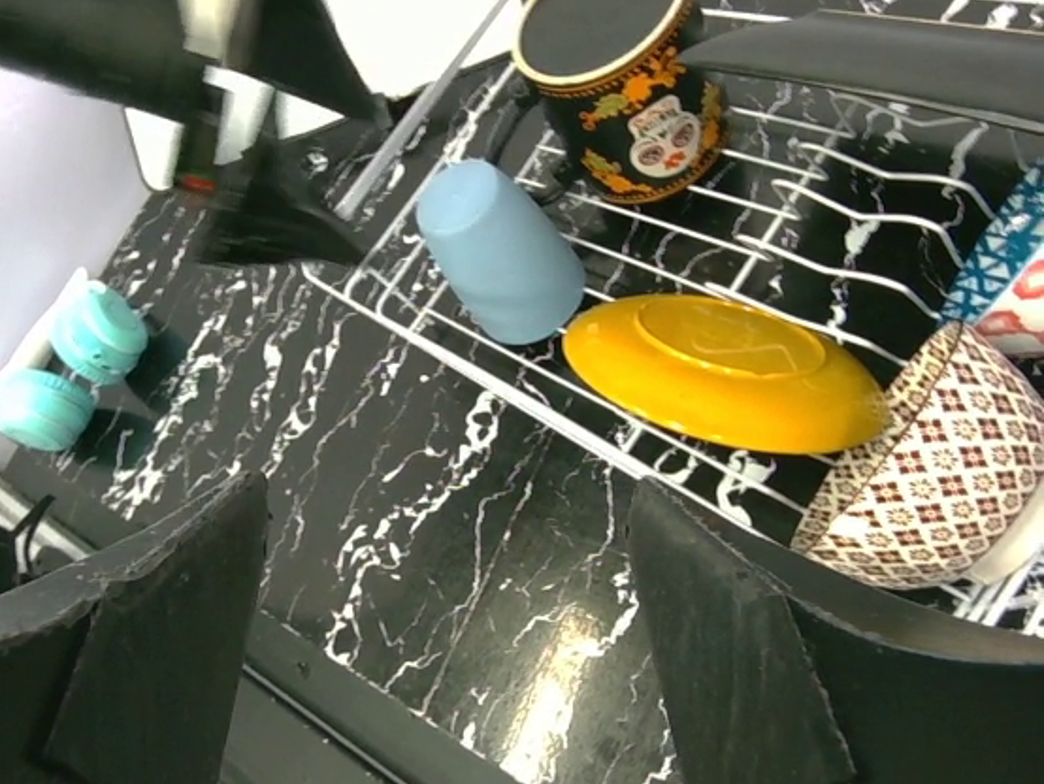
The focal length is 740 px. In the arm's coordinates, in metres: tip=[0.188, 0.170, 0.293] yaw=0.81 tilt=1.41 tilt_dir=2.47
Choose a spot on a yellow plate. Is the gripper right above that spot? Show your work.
Yellow plate: pixel (715, 370)
Where the gripper would land: (716, 680)
Offset right in the image ≈ 0.040 m
Offset up in the image ≈ 0.107 m
Image right, in the arm's axes = (cos(yaw), sin(yaw)) = (cos(0.81), sin(0.81)) = (0.689, 0.724)
Image up, in the arm's axes = (-sin(yaw), cos(yaw)) = (-0.724, 0.689)
Move = offset right × image right + offset up × image up = 0.040 × (0.689, 0.724) + 0.107 × (-0.724, 0.689) = (-0.050, 0.103) m
New position = tip + move = (0.188, 0.170) + (-0.050, 0.103) = (0.138, 0.273) m
Length of the move = √((-0.050)² + 0.103²) = 0.114 m
Lined up (within 0.02 m)? 0.114 ≥ 0.02, so no
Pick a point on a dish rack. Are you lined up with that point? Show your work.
Dish rack: pixel (739, 257)
Where the gripper would land: (716, 680)
Offset right in the image ≈ 0.058 m
Offset up in the image ≈ 0.242 m
Image right, in the arm's axes = (cos(yaw), sin(yaw)) = (cos(0.81), sin(0.81)) = (0.689, 0.724)
Image up, in the arm's axes = (-sin(yaw), cos(yaw)) = (-0.724, 0.689)
Move = offset right × image right + offset up × image up = 0.058 × (0.689, 0.724) + 0.242 × (-0.724, 0.689) = (-0.135, 0.209) m
New position = tip + move = (0.188, 0.170) + (-0.135, 0.209) = (0.053, 0.379) m
Length of the move = √((-0.135)² + 0.209²) = 0.249 m
Lined up (within 0.02 m)? 0.249 ≥ 0.02, so no
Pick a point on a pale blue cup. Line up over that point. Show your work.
Pale blue cup: pixel (505, 259)
Where the gripper would land: (716, 680)
Offset right in the image ≈ -0.058 m
Offset up in the image ≈ 0.216 m
Image right, in the arm's axes = (cos(yaw), sin(yaw)) = (cos(0.81), sin(0.81)) = (0.689, 0.724)
Image up, in the arm's axes = (-sin(yaw), cos(yaw)) = (-0.724, 0.689)
Move = offset right × image right + offset up × image up = -0.058 × (0.689, 0.724) + 0.216 × (-0.724, 0.689) = (-0.196, 0.107) m
New position = tip + move = (0.188, 0.170) + (-0.196, 0.107) = (-0.008, 0.277) m
Length of the move = √((-0.196)² + 0.107²) = 0.223 m
Lined up before the move (within 0.02 m)? 0.223 ≥ 0.02, so no
